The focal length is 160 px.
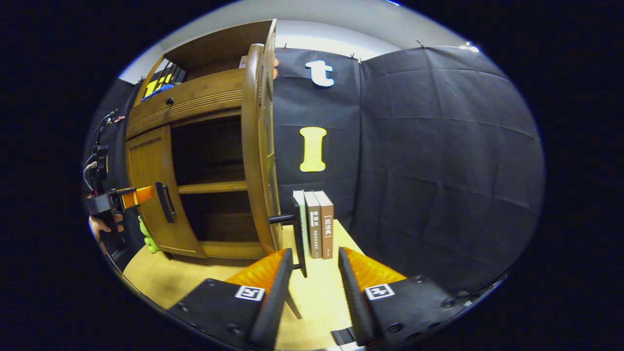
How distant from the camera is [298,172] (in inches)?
42.21

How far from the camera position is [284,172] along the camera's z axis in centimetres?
105.0

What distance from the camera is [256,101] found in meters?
0.098

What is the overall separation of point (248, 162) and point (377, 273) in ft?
0.415

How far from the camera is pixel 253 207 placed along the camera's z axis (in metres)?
0.115

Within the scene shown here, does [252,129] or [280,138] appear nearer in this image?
[252,129]

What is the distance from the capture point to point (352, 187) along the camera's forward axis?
1205 millimetres

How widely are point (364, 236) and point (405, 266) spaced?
45.7cm

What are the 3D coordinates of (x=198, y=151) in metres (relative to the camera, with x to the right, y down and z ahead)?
(-0.599, -0.163, 0.643)

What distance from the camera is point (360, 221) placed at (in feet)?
3.934

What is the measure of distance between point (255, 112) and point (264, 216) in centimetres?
9.1

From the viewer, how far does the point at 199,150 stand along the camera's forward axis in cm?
64.4

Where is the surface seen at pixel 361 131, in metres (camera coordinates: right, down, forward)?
(0.364, -0.412, 1.092)

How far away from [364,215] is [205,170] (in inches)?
44.80

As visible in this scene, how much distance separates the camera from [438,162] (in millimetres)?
611

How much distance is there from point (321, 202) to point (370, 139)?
0.737 meters

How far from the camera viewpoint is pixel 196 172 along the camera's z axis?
0.661 meters

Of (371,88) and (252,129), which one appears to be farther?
(371,88)

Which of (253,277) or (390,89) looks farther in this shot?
(390,89)

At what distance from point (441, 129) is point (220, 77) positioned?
959 millimetres

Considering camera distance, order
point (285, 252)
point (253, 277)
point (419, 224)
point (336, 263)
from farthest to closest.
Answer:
point (419, 224) > point (336, 263) > point (285, 252) > point (253, 277)

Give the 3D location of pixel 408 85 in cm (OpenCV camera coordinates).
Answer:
(58.9, -66.1, 66.8)

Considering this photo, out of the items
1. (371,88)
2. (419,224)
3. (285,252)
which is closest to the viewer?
(285,252)
